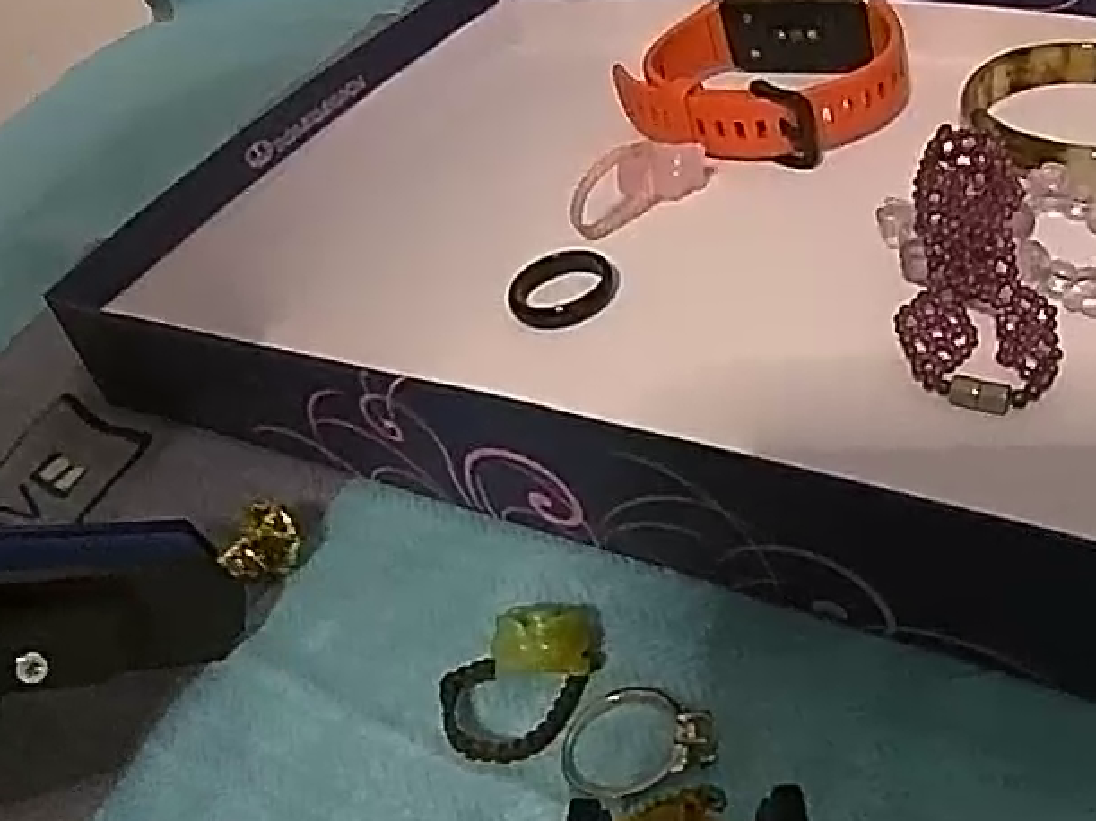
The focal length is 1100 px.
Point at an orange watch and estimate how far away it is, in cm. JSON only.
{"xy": [843, 36], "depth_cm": 25.8}
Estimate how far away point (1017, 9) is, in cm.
24.5
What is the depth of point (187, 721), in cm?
17.0
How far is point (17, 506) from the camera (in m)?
0.221
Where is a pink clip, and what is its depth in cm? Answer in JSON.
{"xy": [653, 174], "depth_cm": 24.3}
